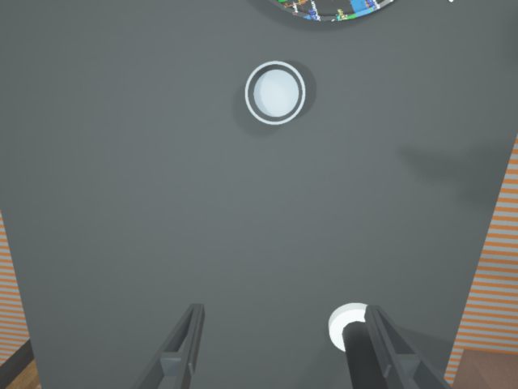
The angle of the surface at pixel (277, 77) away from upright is 90 degrees.
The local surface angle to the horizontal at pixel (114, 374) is 0 degrees.
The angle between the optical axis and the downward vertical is 19 degrees.
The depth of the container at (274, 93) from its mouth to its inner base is 34 millimetres.
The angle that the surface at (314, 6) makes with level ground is 23 degrees.
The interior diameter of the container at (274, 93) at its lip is 70 millimetres.
